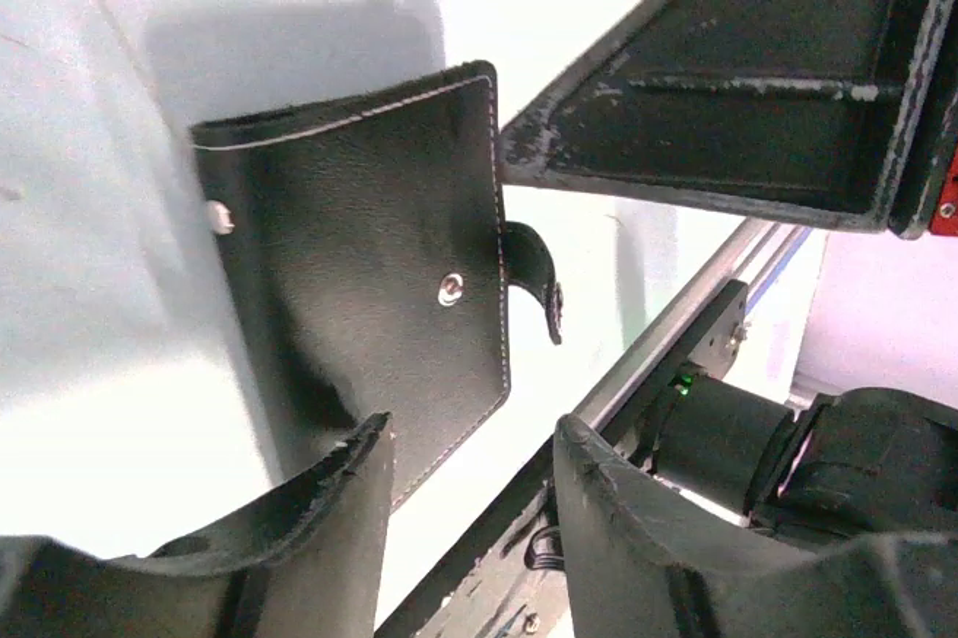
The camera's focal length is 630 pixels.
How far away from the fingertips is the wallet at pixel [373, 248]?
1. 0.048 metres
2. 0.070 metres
1. 0.048 metres
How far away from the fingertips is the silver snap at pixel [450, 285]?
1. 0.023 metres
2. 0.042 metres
2. 0.042 metres
